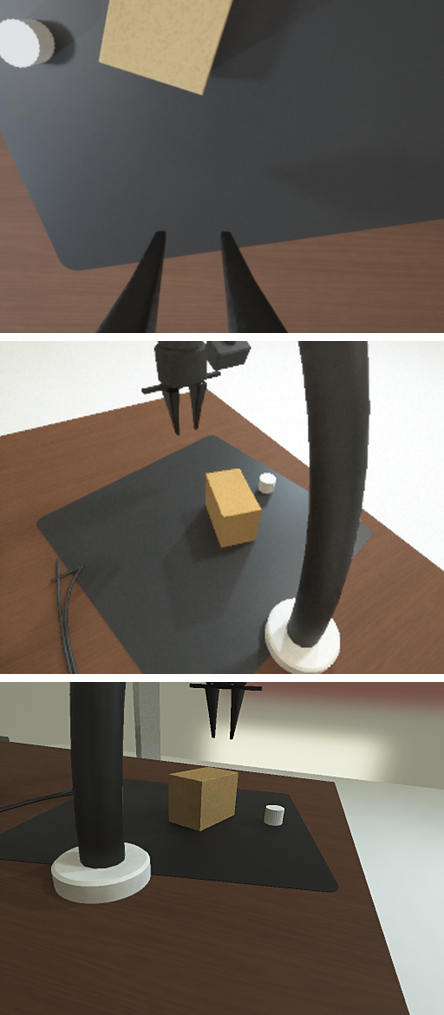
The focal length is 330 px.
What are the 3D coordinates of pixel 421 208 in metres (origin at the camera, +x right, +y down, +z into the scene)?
(0.179, 0.038, 0.312)

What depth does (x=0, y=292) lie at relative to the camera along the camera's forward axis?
327 millimetres

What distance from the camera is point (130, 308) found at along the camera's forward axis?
0.356 feet

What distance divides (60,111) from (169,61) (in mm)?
129

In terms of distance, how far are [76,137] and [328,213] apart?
232 mm

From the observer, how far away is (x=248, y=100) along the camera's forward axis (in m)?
0.263

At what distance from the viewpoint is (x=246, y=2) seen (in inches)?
9.28

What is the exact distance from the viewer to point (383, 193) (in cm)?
30.4

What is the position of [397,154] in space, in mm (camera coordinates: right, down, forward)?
(147, -10, 290)

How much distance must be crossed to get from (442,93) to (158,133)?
224 mm

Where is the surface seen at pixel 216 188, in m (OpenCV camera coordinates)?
(-0.006, 0.020, 0.292)

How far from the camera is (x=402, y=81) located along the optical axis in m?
0.265

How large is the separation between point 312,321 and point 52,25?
377mm

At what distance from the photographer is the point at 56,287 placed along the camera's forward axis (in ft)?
1.077

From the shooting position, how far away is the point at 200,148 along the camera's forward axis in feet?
0.906

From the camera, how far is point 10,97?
24.9 cm
